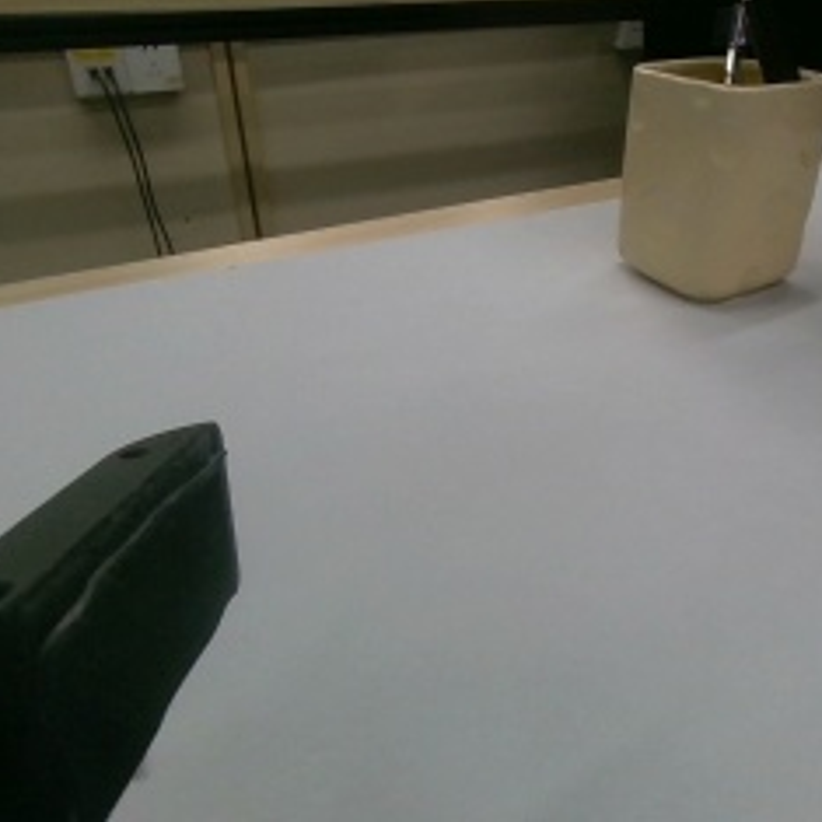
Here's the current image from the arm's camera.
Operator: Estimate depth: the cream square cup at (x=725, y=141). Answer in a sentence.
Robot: The depth at the cream square cup at (x=725, y=141) is 13.8 inches.
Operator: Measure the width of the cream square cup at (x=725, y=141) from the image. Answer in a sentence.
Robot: The cream square cup at (x=725, y=141) is roughly 3.8 inches across.
